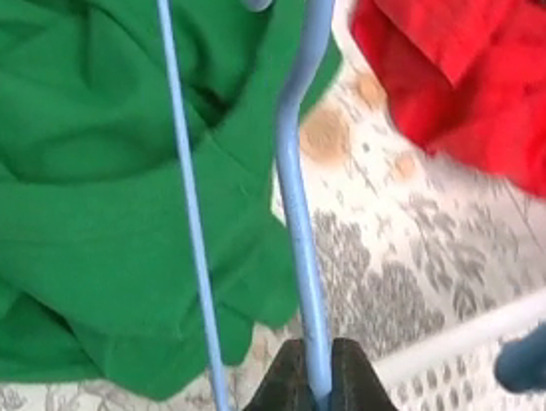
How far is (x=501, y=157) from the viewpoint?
0.395 m

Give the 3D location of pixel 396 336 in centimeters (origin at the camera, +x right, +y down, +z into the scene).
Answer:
(6.9, 7.4, 43.0)

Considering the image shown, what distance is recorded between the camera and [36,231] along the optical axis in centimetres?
31.7

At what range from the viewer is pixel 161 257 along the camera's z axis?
322 mm

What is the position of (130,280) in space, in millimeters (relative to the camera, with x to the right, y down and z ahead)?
(-57, 31, 321)

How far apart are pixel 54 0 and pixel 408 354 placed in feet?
0.683

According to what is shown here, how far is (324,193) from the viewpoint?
419 millimetres

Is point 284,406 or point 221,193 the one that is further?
point 221,193

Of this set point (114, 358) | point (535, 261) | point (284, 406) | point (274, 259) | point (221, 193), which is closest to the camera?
point (284, 406)

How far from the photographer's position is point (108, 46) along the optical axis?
13.13 inches

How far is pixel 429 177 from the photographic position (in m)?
0.436

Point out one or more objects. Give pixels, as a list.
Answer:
- thin light-blue wire hanger (292, 171)

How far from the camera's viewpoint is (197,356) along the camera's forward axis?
1.214 feet

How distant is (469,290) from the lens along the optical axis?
44.3 centimetres

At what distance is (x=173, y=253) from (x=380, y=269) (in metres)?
0.146

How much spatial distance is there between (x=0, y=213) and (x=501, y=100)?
9.51 inches

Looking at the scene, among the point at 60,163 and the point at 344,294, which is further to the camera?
the point at 344,294

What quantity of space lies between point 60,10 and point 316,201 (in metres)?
0.158
